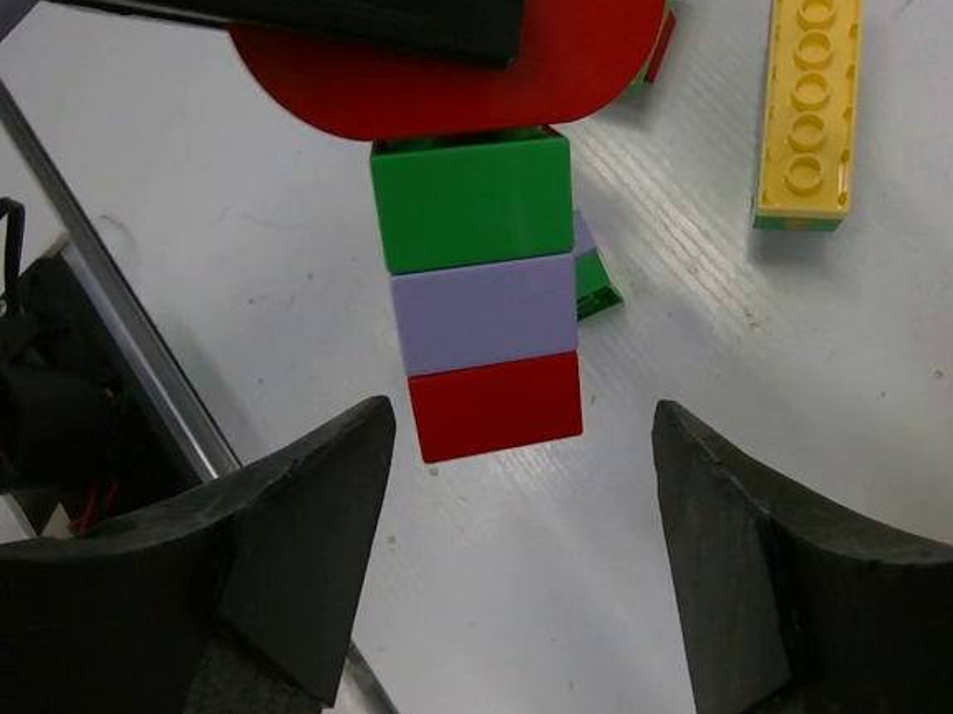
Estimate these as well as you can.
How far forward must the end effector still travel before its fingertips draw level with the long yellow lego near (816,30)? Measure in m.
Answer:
about 0.159 meters
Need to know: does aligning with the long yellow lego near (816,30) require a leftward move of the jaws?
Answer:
no
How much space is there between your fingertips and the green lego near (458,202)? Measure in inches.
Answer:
about 2.4 inches
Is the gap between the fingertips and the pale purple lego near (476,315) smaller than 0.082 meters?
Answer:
yes
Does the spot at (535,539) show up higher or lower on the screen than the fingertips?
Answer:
lower
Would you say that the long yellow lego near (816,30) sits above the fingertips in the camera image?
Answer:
yes
